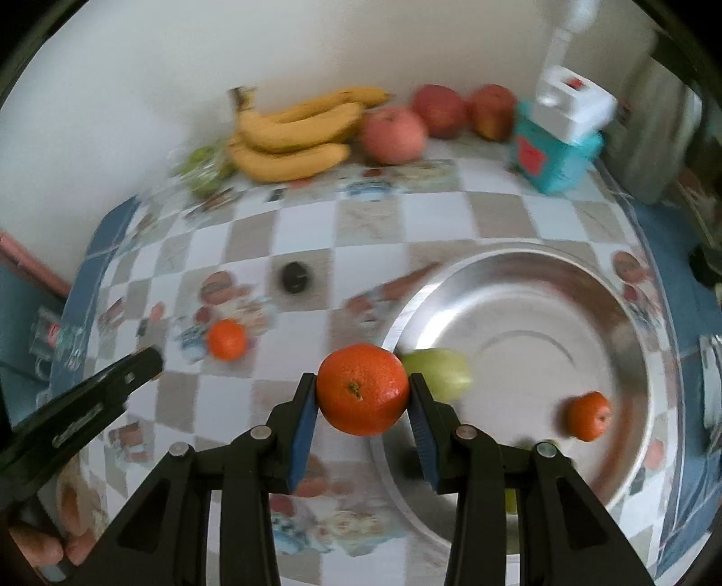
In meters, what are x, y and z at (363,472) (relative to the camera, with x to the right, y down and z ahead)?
(0.003, 0.120, 0.179)

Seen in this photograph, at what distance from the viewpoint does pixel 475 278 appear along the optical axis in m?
0.199

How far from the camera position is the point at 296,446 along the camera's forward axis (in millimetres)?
78

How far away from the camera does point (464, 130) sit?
0.986 feet

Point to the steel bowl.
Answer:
[602,331]

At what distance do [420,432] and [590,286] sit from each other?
194 millimetres

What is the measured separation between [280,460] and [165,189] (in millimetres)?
418

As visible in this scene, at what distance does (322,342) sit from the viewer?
224 mm

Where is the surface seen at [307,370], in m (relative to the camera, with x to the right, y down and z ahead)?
(-0.042, 0.049, 0.217)

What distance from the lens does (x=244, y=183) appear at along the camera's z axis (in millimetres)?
337

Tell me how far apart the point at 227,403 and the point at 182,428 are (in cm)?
6.7

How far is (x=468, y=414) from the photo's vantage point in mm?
179

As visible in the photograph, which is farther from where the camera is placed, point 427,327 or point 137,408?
point 137,408

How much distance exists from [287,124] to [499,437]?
1.224ft

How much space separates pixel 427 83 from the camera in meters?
0.290

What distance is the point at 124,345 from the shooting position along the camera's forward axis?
27.7 centimetres

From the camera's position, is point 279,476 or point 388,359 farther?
point 388,359

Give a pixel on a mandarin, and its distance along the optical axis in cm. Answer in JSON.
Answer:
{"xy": [362, 388], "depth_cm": 10.1}

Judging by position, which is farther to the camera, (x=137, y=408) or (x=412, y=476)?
(x=137, y=408)
